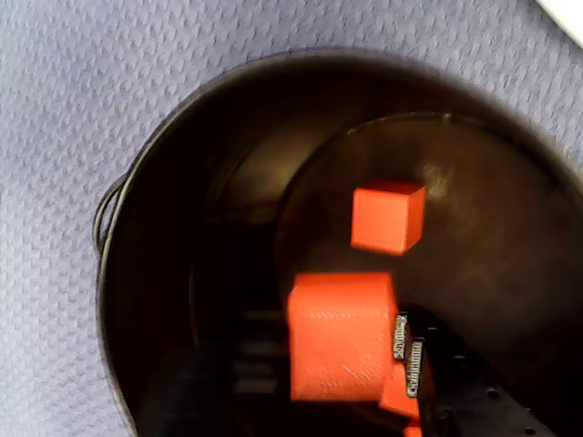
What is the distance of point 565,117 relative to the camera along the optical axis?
179 millimetres

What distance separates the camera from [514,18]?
0.592 ft

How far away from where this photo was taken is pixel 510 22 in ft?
0.60

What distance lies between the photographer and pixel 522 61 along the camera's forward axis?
18.3 cm

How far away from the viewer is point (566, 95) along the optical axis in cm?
17.7

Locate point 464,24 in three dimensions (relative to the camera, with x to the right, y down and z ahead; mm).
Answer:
(58, -81, 191)

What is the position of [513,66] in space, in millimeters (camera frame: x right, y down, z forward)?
(77, -62, 185)

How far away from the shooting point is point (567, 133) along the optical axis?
7.07 inches

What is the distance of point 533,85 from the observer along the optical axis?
183 mm

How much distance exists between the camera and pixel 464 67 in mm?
196

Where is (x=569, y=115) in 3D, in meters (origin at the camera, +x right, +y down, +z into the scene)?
(0.098, -0.041, 0.178)

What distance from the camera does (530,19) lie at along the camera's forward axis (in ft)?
0.58
